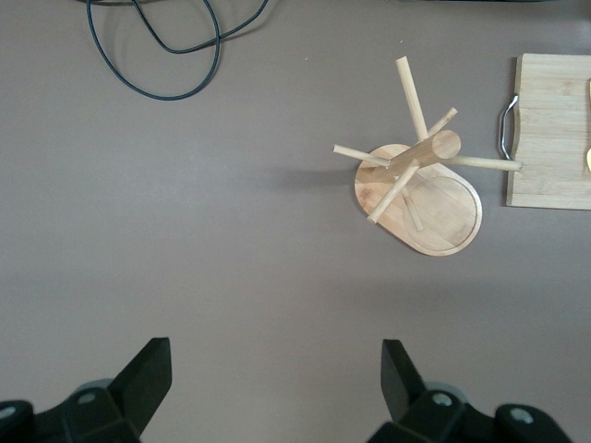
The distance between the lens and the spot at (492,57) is 573mm.
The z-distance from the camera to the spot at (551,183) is 565mm.
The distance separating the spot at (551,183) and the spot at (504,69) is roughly 198mm.
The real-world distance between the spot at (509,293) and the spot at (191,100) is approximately 618mm.
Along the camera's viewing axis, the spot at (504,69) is 574mm out.
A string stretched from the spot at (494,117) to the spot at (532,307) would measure 321mm.
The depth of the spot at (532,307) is 592mm.
